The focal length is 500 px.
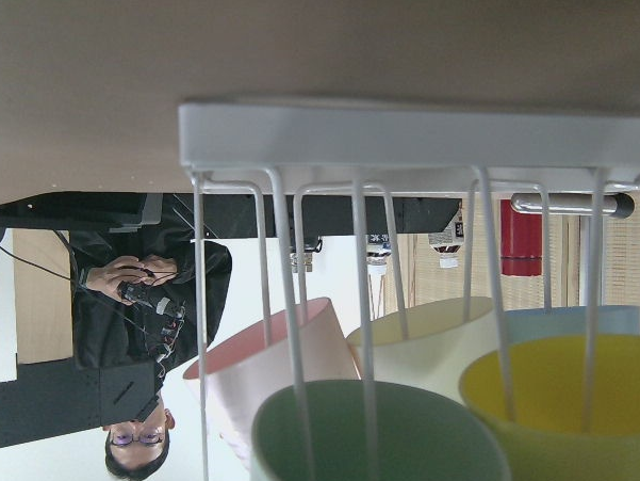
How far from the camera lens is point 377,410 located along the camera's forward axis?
0.172 metres

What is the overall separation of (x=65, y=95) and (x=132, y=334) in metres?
1.319

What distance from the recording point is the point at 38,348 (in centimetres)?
93.9

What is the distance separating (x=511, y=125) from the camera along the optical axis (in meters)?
0.131

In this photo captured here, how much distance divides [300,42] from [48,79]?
54 mm

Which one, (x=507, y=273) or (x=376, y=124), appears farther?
(x=507, y=273)

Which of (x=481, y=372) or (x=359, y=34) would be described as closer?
(x=359, y=34)

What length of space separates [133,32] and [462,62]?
5.8 cm

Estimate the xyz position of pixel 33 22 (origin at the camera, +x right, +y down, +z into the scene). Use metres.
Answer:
(-0.041, -0.031, 0.071)

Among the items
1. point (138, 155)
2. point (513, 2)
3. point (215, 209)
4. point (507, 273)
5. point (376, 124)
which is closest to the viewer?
point (513, 2)

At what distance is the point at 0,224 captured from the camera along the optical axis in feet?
1.427

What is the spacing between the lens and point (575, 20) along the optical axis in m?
0.073

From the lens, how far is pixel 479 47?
85 millimetres

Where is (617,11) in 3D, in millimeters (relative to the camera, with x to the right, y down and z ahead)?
(42, -33, 70)

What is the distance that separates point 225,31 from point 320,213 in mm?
487

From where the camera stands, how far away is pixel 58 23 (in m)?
0.072

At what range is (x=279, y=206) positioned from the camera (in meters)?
0.146
